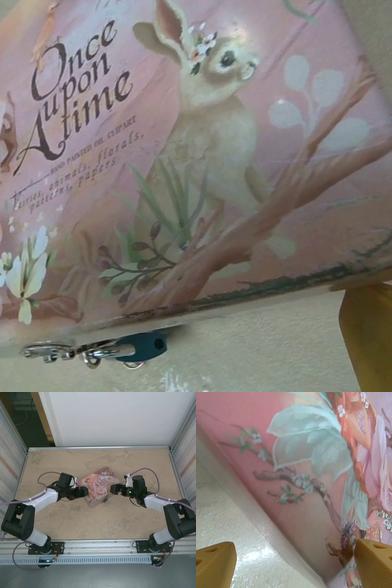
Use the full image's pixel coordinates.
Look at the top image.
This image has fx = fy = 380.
Input: In this image, is the small blue padlock at pixel (149, 346) less than 20 centimetres from the tips of the fingers?
Output: yes
